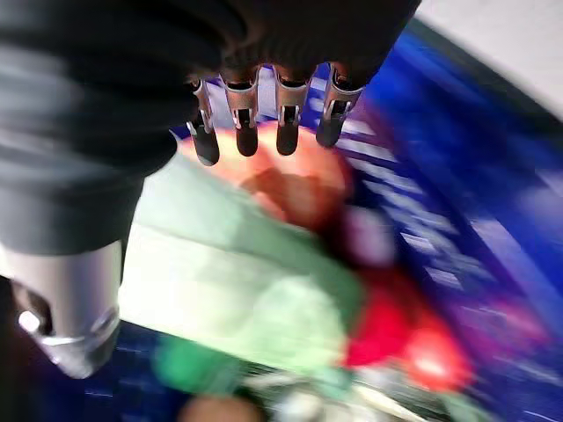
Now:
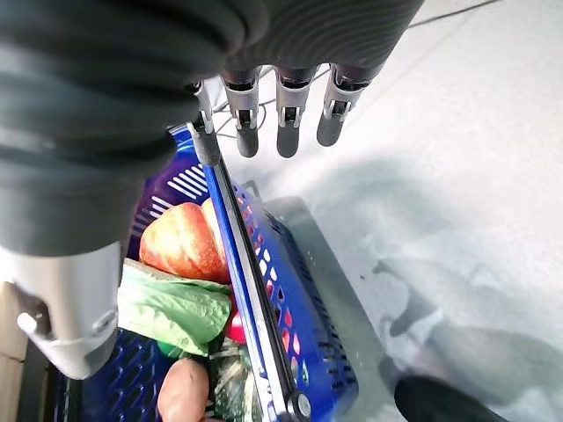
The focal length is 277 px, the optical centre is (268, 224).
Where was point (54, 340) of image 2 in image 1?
on the gripper
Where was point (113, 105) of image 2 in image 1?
on the gripper
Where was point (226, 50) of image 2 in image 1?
on the gripper
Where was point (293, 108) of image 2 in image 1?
on the gripper
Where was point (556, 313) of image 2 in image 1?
out of view
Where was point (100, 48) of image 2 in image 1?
on the gripper
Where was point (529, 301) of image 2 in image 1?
out of view
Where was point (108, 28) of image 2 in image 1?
on the gripper
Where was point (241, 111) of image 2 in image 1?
on the gripper
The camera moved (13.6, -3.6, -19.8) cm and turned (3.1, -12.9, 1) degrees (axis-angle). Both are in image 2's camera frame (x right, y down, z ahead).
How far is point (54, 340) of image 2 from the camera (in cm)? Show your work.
Match in image 1: it moves with the camera, so can't triangulate
Depth ≈ 6.9 cm
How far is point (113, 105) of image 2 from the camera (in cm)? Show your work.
Match in image 1: it moves with the camera, so can't triangulate
Depth ≈ 4.7 cm
